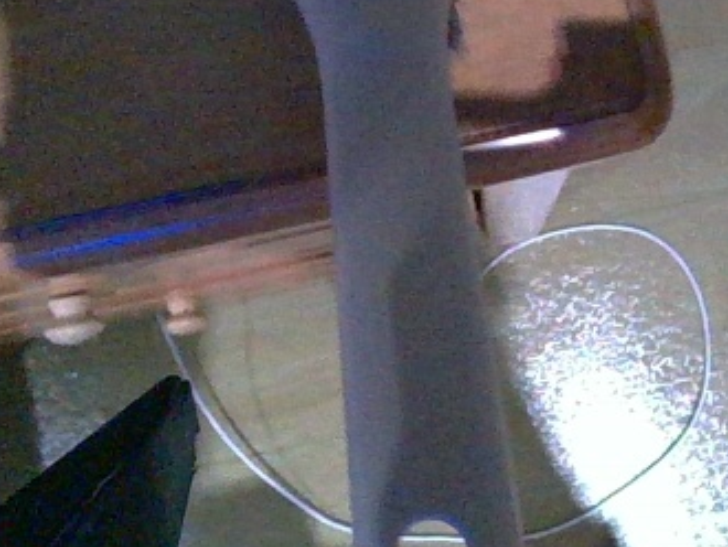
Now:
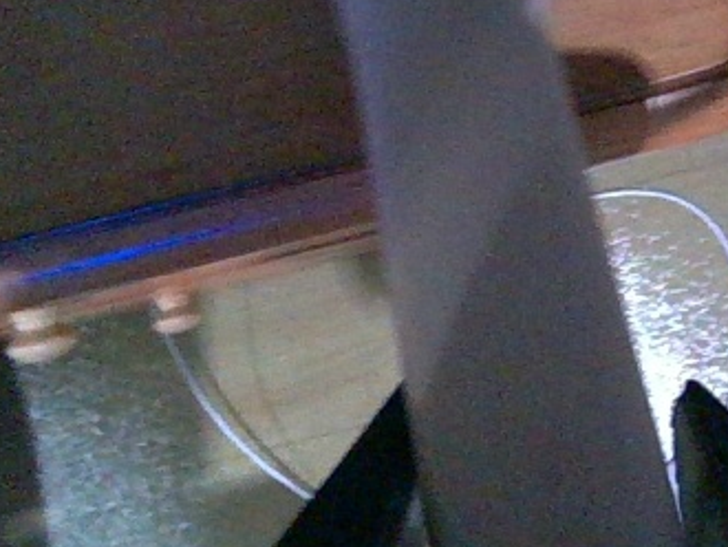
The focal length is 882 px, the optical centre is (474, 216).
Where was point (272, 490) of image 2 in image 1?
[262, 494]
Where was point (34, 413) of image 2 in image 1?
[41, 413]
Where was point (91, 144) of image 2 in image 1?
[132, 138]
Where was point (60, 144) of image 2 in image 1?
[108, 138]
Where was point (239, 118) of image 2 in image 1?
[244, 122]
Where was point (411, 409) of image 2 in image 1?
on the gripper
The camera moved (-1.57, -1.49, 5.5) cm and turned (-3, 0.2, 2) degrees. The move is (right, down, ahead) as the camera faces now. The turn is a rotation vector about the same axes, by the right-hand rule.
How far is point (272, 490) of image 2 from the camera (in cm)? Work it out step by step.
Match in image 1: (262, 494)
Lens distortion: small
Corrected for the turn = (262, 494) rotated by (3, -0.2, -2) degrees = (271, 451)
Disparity in y = 451 − 490 = -39 px
Pixels from centre = 451 − 216 = 235 px
Depth = (focal length × move down − pixels from centre × move ahead) / disparity = (882 × (-1.49) − 235 × 5.5) / (-39) = (-1314.18 − 1292.5) / (-39) = -2606.68 / (-39) = 66.8 cm
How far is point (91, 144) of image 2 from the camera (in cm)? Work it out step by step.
Match in image 1: (132, 138)
Lens distortion: small
Corrected for the turn = (132, 138) rotated by (3, -0.2, -2) degrees = (123, 103)
Disparity in y = 103 − 144 = -41 px
Pixels from centre = 103 − 216 = -113 px
Depth = (focal length × move down − pixels from centre × move ahead) / disparity = (882 × (-1.49) − (-113) × 5.5) / (-41) = (-1314.18 − (-621.5)) / (-41) = -692.68 / (-41) = 16.9 cm
